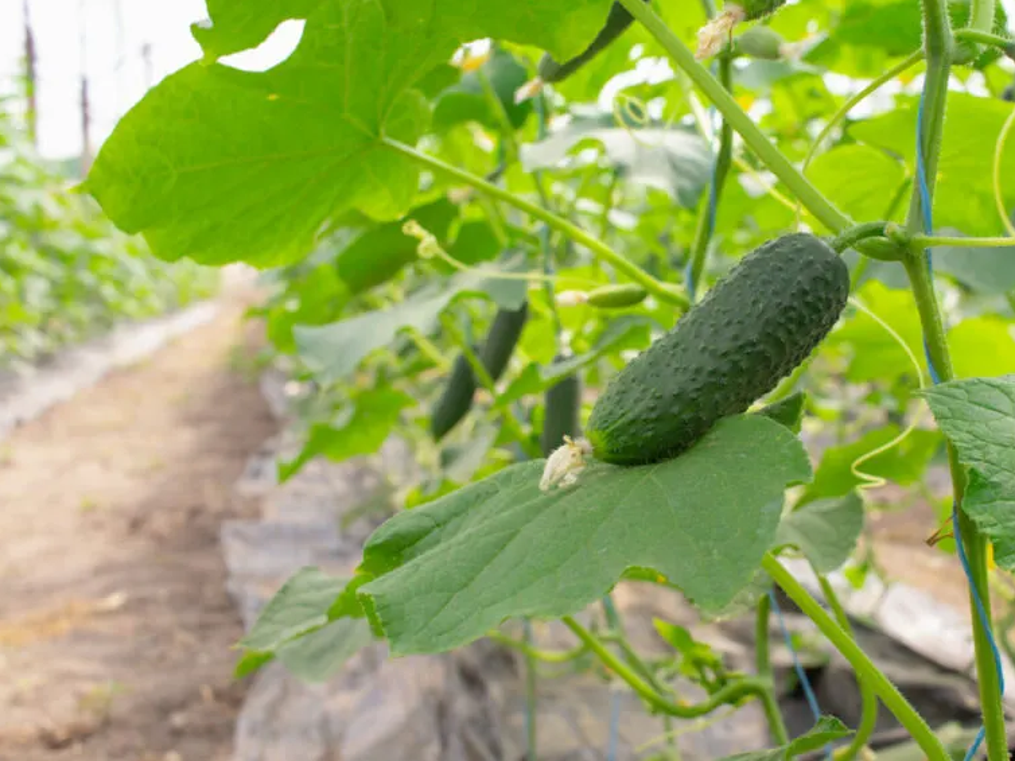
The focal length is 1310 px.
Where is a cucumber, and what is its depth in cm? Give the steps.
Pixel: (723, 352)
Endpoints: (595, 457), (836, 255)
Apparent size = sqrt((836 - 595)**2 + (457 - 255)**2) = 314 px
True size ~ 10.3 cm
Distance from the camera = focal length * true size / apparent size = 1310 * 10.3 / 314 = 43.0 cm
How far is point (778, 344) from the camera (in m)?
0.433
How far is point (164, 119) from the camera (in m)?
0.571
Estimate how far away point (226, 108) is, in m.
0.575
